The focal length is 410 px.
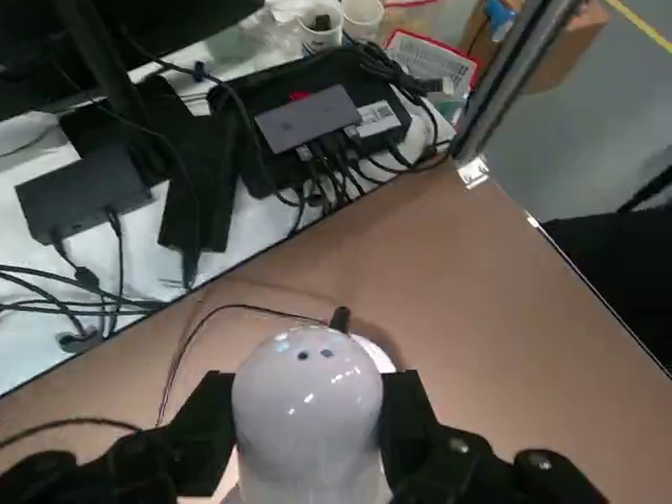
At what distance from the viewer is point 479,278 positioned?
0.570 meters

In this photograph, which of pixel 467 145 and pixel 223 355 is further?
pixel 467 145

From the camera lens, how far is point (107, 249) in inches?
21.25

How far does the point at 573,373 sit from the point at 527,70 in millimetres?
387

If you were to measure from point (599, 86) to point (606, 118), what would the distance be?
0.184 m

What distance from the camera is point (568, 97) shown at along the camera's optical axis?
1808 millimetres

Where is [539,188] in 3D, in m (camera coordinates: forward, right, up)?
(1.605, 0.794, 0.270)

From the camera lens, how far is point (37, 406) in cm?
45.5

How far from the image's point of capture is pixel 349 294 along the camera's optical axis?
542 mm

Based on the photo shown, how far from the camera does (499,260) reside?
584 mm

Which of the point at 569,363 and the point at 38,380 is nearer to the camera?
the point at 38,380

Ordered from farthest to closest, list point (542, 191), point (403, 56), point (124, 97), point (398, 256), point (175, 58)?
point (542, 191), point (403, 56), point (175, 58), point (398, 256), point (124, 97)

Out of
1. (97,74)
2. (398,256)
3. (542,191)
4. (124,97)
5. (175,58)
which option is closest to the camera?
(97,74)

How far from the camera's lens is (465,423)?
1.625 feet

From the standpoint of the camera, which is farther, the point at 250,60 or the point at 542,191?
the point at 542,191

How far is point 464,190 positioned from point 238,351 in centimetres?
40.3

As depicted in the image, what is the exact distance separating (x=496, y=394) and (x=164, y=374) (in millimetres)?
410

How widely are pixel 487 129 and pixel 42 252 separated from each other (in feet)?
2.035

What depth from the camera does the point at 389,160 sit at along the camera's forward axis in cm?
63.4

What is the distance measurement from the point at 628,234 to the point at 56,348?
1006 millimetres

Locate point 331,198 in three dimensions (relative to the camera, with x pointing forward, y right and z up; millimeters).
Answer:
(599, -12, 84)

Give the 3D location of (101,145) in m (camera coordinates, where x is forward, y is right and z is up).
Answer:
(0.593, -0.350, 0.163)

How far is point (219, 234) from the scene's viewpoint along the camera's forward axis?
521 mm
